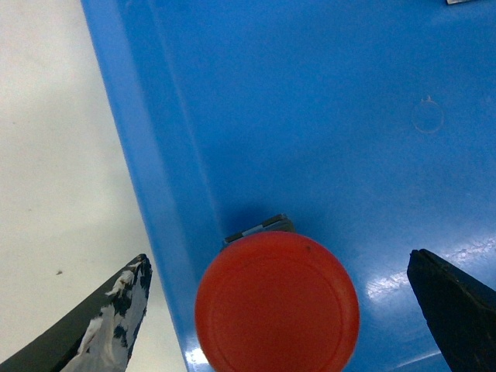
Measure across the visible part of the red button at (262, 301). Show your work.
Real span ≈ 4.0 cm
Edge pixels: (196, 301), (357, 301)
Apparent span = 357 - 196 = 161 px
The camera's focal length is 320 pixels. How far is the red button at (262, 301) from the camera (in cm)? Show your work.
Distance from the camera = focal length * real span / apparent span = 320 * 4.0 / 161 = 8.0 cm
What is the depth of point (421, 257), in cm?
9.6
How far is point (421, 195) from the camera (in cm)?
15.3
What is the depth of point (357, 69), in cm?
16.0
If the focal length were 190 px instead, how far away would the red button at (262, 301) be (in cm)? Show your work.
Distance from the camera = focal length * real span / apparent span = 190 * 4.0 / 161 = 4.7 cm
